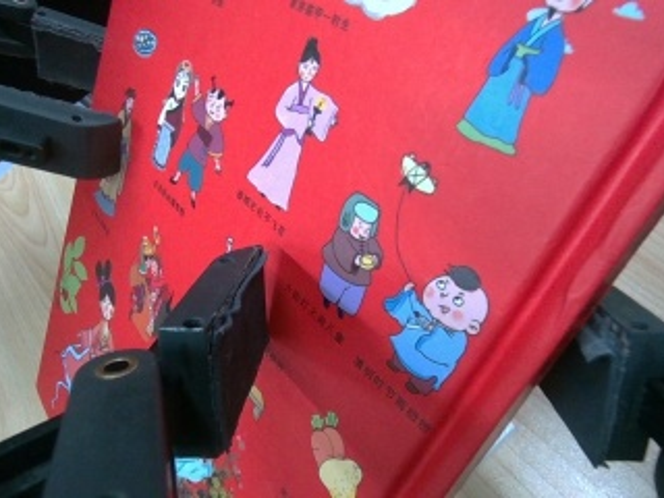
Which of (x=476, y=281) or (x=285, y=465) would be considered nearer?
(x=476, y=281)

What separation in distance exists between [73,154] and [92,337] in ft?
0.242

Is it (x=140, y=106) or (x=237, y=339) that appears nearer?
(x=237, y=339)

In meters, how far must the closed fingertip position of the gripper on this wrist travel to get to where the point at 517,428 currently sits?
0.109

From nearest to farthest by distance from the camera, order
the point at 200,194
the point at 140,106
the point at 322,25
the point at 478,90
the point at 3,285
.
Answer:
1. the point at 478,90
2. the point at 322,25
3. the point at 200,194
4. the point at 140,106
5. the point at 3,285

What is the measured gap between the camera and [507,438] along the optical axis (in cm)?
17.6

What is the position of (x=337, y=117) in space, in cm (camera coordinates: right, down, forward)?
(0.1, -2.4, 8.2)

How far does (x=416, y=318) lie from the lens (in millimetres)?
72

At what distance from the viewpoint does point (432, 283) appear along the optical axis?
0.070 meters

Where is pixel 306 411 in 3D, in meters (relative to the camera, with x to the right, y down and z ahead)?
(-0.005, 0.033, 0.091)

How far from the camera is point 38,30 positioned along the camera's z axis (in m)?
0.163

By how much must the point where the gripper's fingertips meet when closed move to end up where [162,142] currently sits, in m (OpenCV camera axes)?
(-0.065, -0.041, 0.026)

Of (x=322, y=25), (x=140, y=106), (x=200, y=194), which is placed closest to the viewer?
(x=322, y=25)

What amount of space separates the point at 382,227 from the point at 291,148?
27 millimetres

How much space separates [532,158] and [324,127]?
0.128ft

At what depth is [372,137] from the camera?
0.077 m

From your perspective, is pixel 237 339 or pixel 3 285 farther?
pixel 3 285

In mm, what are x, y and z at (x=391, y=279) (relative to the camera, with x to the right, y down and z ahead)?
(10, 5, 75)

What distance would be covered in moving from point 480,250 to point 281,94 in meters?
0.052

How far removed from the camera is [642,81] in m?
0.050

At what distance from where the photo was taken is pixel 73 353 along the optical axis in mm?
189

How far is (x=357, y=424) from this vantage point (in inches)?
3.17

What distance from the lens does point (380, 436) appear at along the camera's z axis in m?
0.077

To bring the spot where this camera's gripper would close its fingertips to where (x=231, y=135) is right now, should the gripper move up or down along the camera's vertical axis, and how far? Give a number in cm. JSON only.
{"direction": "up", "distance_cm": 3.4}

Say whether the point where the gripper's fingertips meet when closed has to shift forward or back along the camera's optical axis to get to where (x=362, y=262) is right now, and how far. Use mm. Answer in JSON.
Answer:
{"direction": "back", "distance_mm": 33}

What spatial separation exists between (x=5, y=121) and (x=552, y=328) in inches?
6.04

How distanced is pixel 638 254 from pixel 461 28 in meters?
0.179
